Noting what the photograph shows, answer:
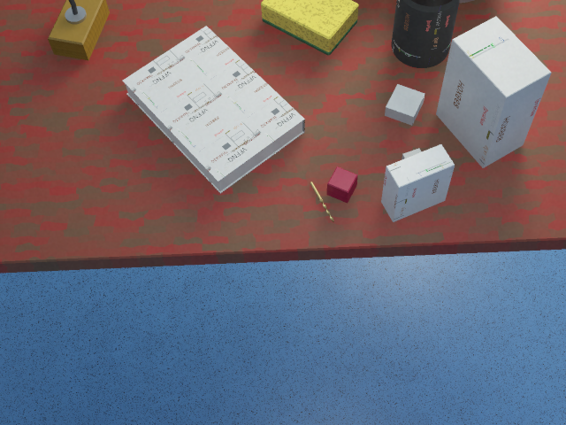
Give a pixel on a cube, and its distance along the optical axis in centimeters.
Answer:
(342, 184), 102.3 centimeters

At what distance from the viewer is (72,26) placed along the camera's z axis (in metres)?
1.144

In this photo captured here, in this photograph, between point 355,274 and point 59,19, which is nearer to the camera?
point 59,19

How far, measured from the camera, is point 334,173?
103.1 cm

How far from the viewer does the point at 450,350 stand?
1.822 metres

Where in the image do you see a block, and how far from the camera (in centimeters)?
(404, 104), 108.6 centimeters

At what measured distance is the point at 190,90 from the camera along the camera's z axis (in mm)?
1095

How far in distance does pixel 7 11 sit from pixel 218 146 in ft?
1.321

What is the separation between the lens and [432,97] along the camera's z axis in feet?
3.653

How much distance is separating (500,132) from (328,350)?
0.931 metres

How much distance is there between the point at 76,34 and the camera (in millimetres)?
1136

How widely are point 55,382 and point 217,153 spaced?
3.185 ft

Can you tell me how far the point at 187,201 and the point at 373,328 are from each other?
0.900 metres

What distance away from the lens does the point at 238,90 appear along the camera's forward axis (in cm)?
109.2

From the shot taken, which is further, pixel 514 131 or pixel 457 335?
pixel 457 335

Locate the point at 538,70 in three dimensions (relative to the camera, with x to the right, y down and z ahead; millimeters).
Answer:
(283, -157, 945)

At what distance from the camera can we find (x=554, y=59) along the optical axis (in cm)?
113.7

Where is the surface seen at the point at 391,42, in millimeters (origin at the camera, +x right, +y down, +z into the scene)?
(147, -230, 1159)

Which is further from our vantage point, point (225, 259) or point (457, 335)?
point (457, 335)

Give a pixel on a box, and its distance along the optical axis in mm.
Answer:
[491, 91], 951 mm
